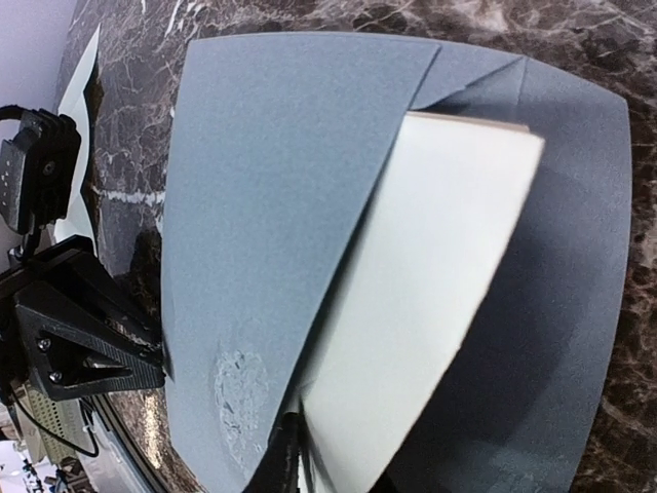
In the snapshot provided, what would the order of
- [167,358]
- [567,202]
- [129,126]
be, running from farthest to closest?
[129,126] > [167,358] > [567,202]

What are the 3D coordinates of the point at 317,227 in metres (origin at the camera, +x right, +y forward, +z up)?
(0.000, 0.087, 0.005)

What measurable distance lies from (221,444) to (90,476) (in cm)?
70.3

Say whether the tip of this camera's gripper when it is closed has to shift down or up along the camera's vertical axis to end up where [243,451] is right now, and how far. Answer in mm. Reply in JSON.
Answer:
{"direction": "down", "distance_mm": 29}

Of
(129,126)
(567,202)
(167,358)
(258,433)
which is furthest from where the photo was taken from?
(129,126)

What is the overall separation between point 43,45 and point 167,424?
0.56 metres

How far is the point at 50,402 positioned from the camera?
0.58 m

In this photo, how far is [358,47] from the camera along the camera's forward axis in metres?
0.08

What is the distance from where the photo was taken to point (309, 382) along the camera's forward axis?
0.09 meters

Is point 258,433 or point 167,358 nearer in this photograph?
point 258,433

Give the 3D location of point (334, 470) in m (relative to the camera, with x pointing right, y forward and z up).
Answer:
(0.004, 0.074, -0.054)

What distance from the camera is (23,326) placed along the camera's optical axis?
0.411 feet

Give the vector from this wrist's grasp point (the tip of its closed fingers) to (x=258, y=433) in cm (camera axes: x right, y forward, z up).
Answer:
(-2.2, 1.9, -1.4)

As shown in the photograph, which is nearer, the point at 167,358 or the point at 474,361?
the point at 474,361

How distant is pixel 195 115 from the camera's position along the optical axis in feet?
0.40

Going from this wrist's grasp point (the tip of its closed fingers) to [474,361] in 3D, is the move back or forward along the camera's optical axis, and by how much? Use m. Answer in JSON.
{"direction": "back", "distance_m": 0.021}

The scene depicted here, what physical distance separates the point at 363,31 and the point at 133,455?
35.3cm

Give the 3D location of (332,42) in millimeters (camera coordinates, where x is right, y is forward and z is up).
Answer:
(3, 81, 53)

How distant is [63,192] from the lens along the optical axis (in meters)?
0.14

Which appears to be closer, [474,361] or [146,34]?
[474,361]

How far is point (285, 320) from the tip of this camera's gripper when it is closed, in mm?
33

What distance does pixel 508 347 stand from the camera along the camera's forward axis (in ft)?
0.22

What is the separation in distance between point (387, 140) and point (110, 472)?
51.2 cm

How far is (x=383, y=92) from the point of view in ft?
0.24

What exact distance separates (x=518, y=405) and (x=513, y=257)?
0.112ft

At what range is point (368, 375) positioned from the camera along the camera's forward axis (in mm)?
70

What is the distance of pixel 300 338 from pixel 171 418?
12.6 cm
